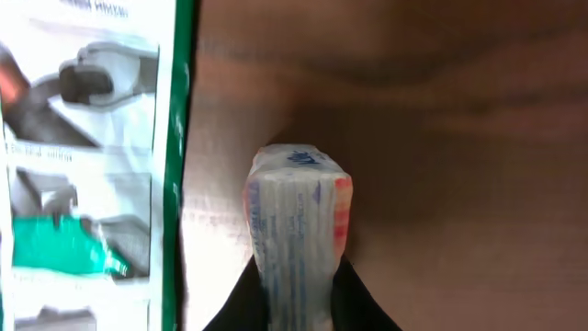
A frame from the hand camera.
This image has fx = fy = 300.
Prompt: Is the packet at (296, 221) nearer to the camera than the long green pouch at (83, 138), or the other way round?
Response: The packet sits closer.

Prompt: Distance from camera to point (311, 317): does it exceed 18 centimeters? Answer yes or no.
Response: No.

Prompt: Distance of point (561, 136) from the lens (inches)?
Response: Around 4.6 inches.

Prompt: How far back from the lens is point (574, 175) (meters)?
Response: Its depth is about 0.120 meters.

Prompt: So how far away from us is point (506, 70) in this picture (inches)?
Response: About 4.4 inches.

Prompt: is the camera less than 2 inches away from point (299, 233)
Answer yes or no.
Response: No.

